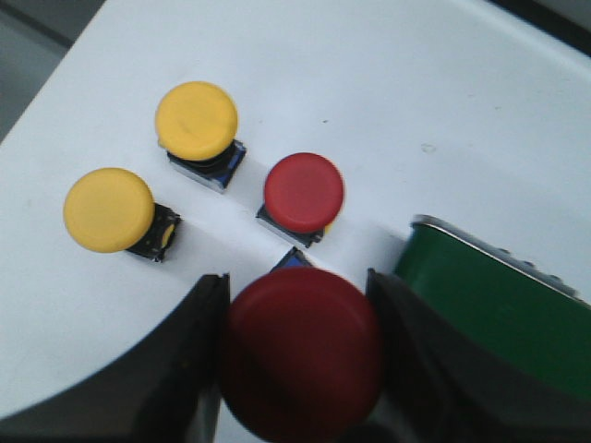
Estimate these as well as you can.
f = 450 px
- Report the depth value at the point at (387, 382). I need it in mm.
- Along the camera's viewing axis, the point at (387, 382) is 103 millimetres out.
- i need the depth for the point at (484, 226)
I need it in mm.
- The distance from the camera to the point at (484, 226) is 295 millimetres.
- Work out which of the point at (134, 175) and the point at (218, 29) is closer to the camera.
- Comparing the point at (134, 175) and the point at (218, 29), the smaller distance from the camera belongs to the point at (134, 175).
